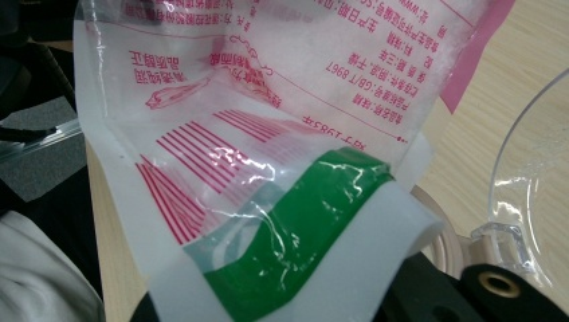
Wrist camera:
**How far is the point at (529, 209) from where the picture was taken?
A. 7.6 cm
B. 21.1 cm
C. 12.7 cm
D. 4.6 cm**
B

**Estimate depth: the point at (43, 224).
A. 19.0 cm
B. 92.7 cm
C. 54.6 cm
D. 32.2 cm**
D

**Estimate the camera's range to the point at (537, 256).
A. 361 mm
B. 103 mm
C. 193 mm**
C

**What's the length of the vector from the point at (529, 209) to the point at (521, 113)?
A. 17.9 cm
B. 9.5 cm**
B

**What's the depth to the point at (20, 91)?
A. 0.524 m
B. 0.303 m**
B

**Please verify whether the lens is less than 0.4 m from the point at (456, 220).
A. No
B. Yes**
B

